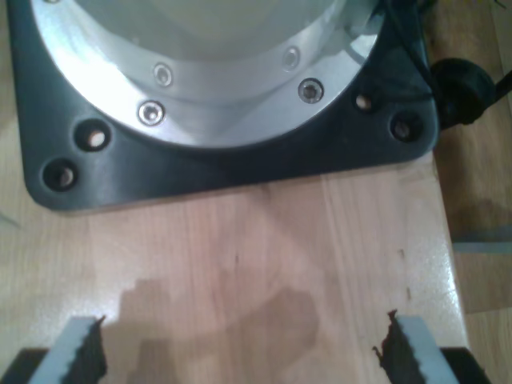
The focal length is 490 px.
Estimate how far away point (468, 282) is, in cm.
91.7
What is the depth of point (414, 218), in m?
0.179
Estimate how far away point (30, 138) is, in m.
0.170
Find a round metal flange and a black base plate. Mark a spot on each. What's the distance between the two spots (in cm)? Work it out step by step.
Round metal flange: pixel (241, 102), depth ~ 12.9 cm
Black base plate: pixel (138, 168), depth ~ 17.2 cm
Gap across the image ~ 4.1 cm
Depth gap = 17.2 - 12.9 = 4.3 cm
Total distance = sqrt(gap across the image**2 + depth gap**2) = sqrt(4.1**2 + 4.3**2) = 5.9 cm
